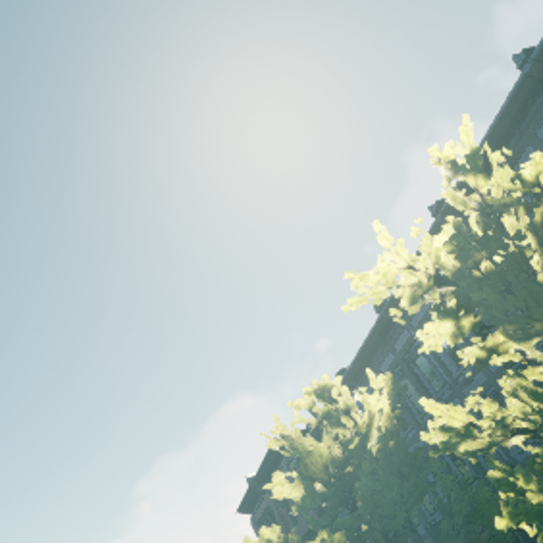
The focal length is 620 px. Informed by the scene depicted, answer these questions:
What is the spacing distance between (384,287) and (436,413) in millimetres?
1884

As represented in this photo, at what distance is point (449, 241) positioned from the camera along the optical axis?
835 centimetres

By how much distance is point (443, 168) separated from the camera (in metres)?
7.65

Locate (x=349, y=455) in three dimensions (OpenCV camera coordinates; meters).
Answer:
(1.98, 4.70, 15.42)

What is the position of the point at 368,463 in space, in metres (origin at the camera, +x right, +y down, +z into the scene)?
(2.35, 4.68, 14.74)

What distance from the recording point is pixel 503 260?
835cm

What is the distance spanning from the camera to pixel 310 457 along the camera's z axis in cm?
1675

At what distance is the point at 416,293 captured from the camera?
8181 mm

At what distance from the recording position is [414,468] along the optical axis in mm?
16314

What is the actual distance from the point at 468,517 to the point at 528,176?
31.5 ft

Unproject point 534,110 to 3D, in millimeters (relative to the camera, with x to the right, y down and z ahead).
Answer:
(6464, -3898, 15459)

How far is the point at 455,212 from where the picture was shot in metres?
18.3

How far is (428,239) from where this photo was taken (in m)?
8.31

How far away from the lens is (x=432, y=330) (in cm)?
878

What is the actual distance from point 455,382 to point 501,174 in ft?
45.6

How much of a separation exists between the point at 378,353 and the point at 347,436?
8.19 metres
